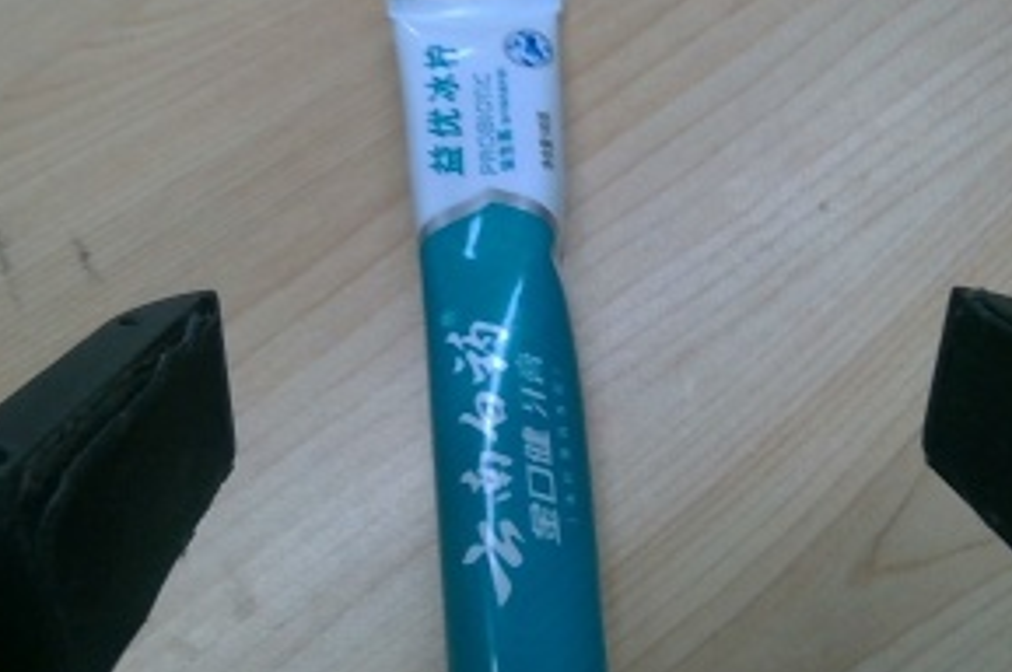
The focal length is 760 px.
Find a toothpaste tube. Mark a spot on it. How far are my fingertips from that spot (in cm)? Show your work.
Where the fingertips would meet: at (559, 327), depth ≈ 11.4 cm
Toothpaste tube: at (474, 40), depth ≈ 19.2 cm
Forward = object depth − fingertip depth = 19.2 − 11.4 = 7.8 cm
Right of the fingertips ≈ -1.5 cm
Down from the fingertips ≈ -6.7 cm
Distance = √(forward² + right² + down²) = √(7.8² + (-1.5)² + (-6.7)²) = 10.4 cm
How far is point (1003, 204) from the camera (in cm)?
17.6
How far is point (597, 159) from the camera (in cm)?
19.4
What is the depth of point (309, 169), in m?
0.204
